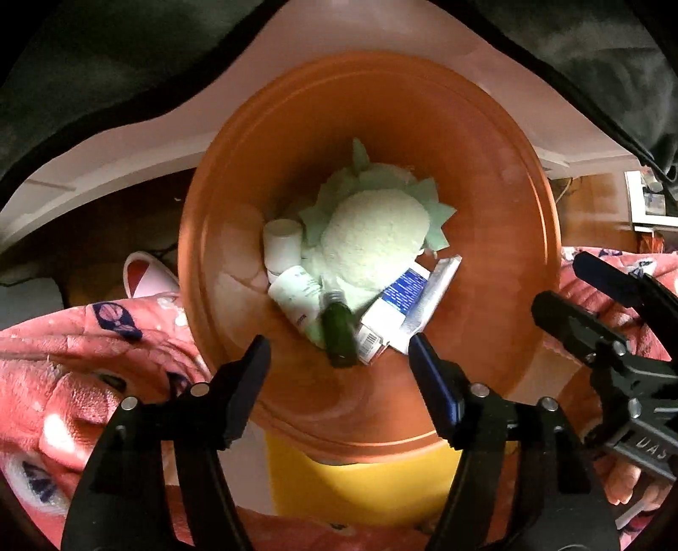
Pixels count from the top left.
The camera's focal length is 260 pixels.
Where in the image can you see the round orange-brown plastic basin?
(x=500, y=220)
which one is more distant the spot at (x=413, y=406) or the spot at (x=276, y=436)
spot at (x=413, y=406)
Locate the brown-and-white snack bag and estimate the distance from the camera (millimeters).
brown-and-white snack bag not found
